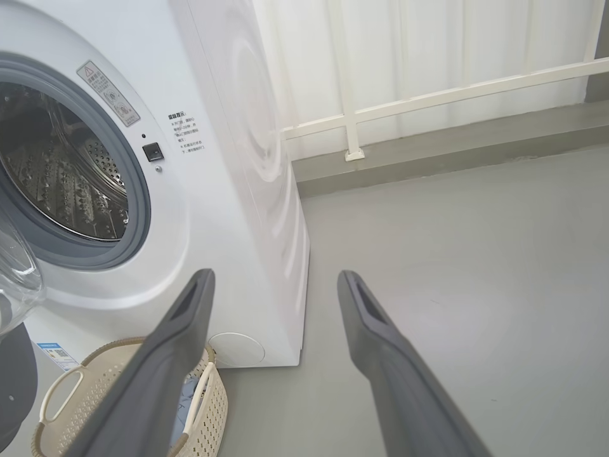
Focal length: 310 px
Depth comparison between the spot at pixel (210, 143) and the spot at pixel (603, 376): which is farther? The spot at pixel (603, 376)
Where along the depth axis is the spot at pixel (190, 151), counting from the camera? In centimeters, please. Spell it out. Thirty-eight centimetres
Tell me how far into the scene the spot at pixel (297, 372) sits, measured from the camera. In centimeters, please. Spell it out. Sixty-one centimetres
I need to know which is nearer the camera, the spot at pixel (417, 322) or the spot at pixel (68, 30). The spot at pixel (68, 30)
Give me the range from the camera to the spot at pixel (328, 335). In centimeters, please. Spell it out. Sixty-eight centimetres
